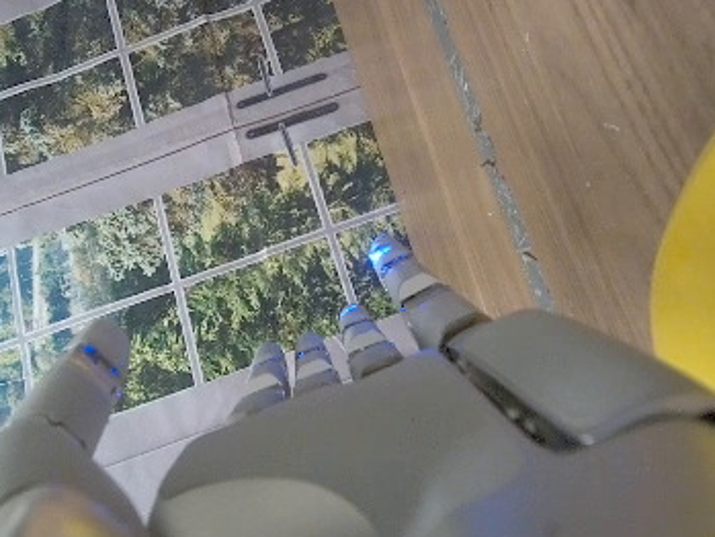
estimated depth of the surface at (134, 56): 61 cm
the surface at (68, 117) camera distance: 58 cm
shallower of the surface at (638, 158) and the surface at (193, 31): the surface at (638, 158)
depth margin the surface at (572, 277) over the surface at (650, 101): 7 cm
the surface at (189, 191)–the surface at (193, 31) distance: 22 cm
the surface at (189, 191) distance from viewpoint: 56 cm
